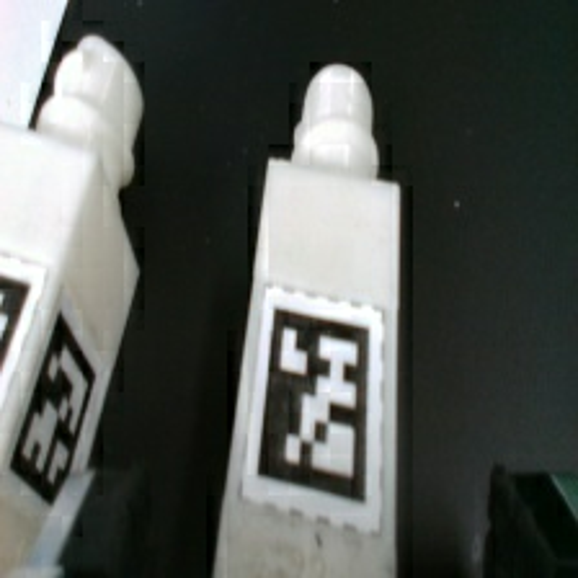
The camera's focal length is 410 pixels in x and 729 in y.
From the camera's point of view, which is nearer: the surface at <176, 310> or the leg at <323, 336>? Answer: The leg at <323, 336>.
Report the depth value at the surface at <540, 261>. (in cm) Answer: 12.4 cm from the camera.
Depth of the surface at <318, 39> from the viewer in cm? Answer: The surface at <318, 39> sits about 15.1 cm away.
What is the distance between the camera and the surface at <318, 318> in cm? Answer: Depth: 8.4 cm.
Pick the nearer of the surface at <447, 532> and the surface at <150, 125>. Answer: the surface at <447, 532>
